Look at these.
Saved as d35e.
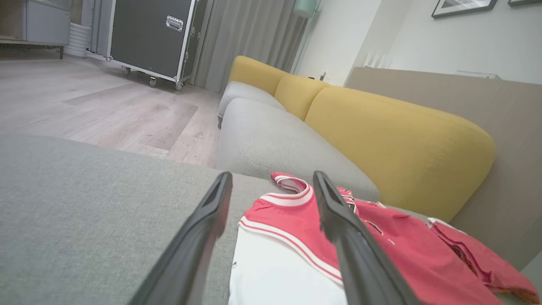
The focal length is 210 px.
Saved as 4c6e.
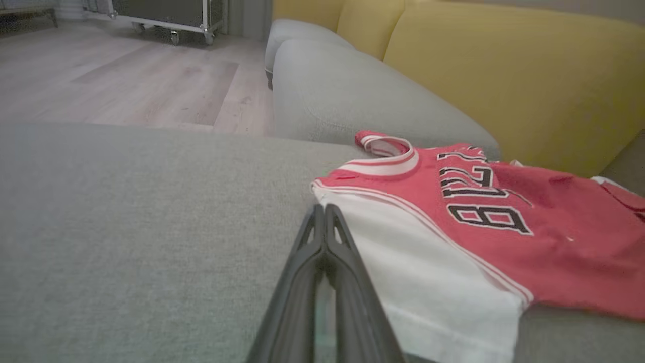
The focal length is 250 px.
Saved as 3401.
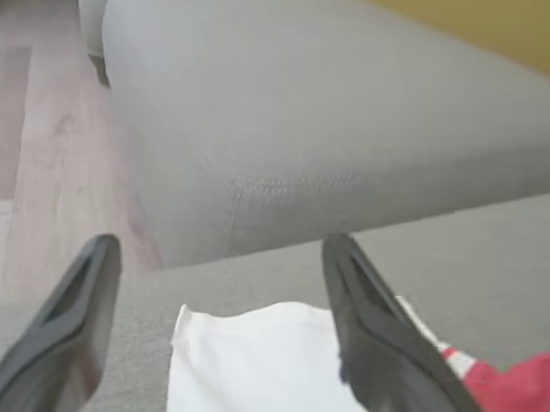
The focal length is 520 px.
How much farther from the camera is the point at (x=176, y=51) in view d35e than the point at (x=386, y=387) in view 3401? 2.06 m
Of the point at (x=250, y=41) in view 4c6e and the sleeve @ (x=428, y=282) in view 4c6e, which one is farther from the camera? the point at (x=250, y=41) in view 4c6e
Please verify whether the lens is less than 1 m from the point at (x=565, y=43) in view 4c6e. yes
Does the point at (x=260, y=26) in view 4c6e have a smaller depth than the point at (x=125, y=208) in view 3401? no
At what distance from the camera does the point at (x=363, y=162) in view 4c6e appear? ~0.24 m
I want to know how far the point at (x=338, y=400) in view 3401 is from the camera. ~0.24 m
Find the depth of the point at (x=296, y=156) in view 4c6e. ~0.28 m
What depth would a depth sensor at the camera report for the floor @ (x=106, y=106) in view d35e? ~1.38 m
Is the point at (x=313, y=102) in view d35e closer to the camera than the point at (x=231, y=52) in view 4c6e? yes
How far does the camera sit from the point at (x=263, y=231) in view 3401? ~0.51 m
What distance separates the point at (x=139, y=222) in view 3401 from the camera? ~1.02 m
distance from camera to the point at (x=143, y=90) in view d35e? ~2.02 m
